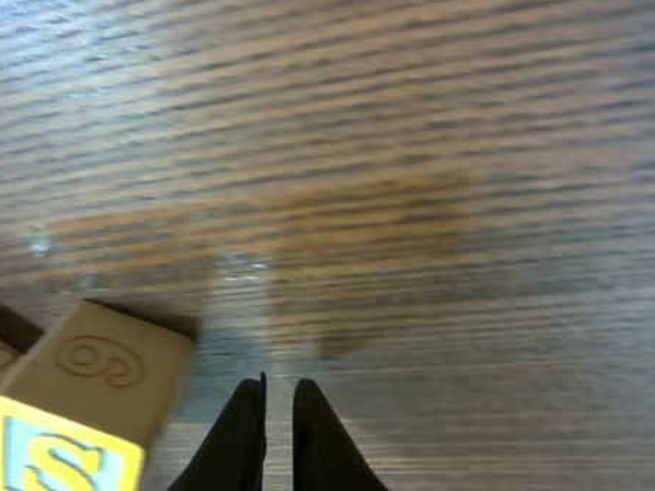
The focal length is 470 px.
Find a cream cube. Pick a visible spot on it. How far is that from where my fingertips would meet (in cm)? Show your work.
Where the fingertips would meet: pixel (277, 401), depth ≈ 9.5 cm
Cream cube: pixel (82, 401), depth ≈ 8.5 cm
Forward = object depth − fingertip depth = 8.5 − 9.5 = -1.0 cm
Right of the fingertips ≈ -3.6 cm
Down from the fingertips ≈ -0.3 cm
Distance = √(forward² + right² + down²) = √((-1.0)² + (-3.6)² + (-0.3)²) = 3.7 cm
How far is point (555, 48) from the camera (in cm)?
7.2
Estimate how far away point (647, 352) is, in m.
0.09
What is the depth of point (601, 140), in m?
0.08
